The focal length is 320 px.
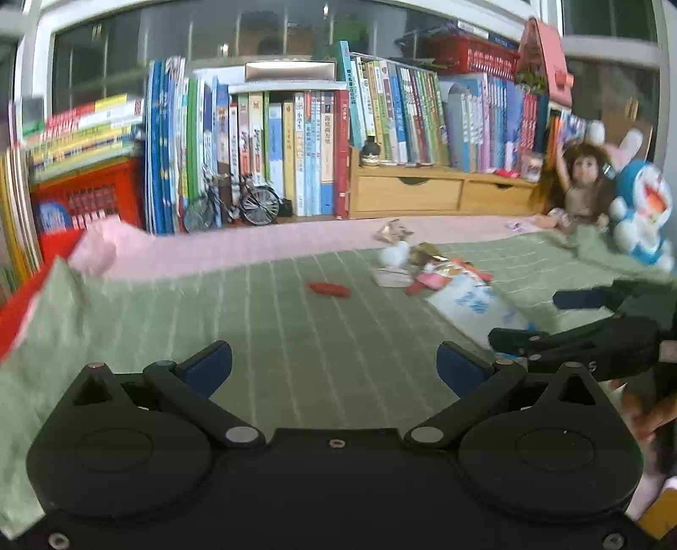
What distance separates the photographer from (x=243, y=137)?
48.8cm

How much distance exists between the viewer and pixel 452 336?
282mm

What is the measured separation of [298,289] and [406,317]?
0.389 feet

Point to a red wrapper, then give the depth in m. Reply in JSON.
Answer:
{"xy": [329, 289], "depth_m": 0.341}

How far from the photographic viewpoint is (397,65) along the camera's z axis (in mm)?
527

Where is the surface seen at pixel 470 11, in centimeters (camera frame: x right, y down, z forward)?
(36.0, -68.5, 58.2)

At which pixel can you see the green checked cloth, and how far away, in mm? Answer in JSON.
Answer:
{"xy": [296, 339], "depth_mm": 274}

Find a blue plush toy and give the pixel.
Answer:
[643,212]

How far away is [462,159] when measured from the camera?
0.613m

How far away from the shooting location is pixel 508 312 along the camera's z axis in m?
0.303

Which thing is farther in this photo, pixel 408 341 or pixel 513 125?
pixel 513 125

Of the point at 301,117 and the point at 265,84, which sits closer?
the point at 265,84

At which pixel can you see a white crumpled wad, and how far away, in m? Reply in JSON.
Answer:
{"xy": [394, 255], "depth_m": 0.384}

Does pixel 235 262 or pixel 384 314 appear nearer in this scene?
pixel 384 314

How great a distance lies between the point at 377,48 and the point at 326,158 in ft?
1.393

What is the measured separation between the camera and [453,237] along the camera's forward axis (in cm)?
50.6

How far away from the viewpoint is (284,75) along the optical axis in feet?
1.545

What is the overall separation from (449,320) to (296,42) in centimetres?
72.3

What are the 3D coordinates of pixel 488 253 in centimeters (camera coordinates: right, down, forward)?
(23.5, -2.4, 45.2)

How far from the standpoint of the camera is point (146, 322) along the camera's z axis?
27.2 cm

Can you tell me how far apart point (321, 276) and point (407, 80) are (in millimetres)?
452
